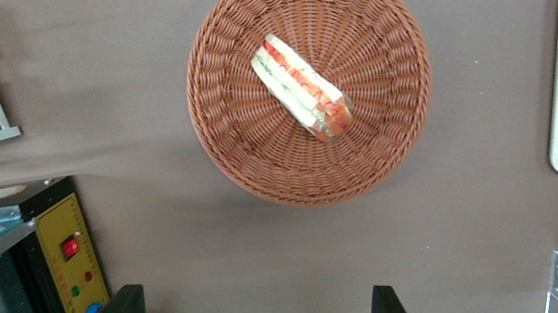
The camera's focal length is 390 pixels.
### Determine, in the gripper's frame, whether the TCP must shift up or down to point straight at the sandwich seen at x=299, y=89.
Up.

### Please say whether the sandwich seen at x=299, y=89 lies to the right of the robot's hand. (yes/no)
Yes.

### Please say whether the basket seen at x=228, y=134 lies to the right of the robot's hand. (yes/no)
No.

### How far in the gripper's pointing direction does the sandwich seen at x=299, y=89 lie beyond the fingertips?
~26.9 centimeters.

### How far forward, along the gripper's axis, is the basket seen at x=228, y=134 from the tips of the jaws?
~35.5 centimeters.

